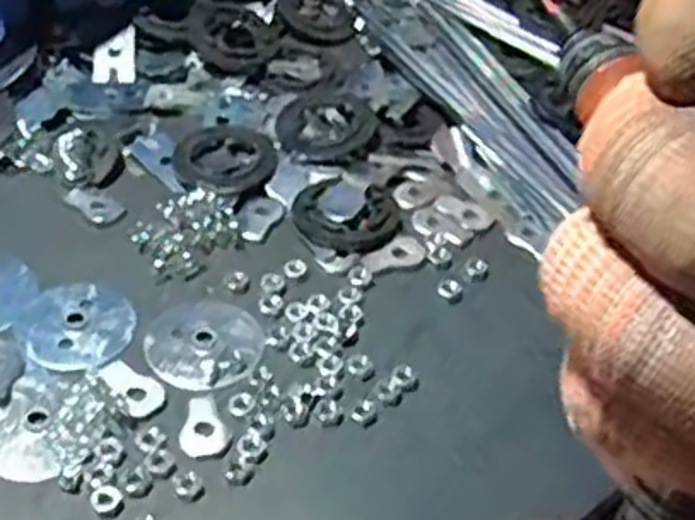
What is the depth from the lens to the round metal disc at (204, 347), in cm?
38.9
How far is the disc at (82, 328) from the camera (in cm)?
39.0
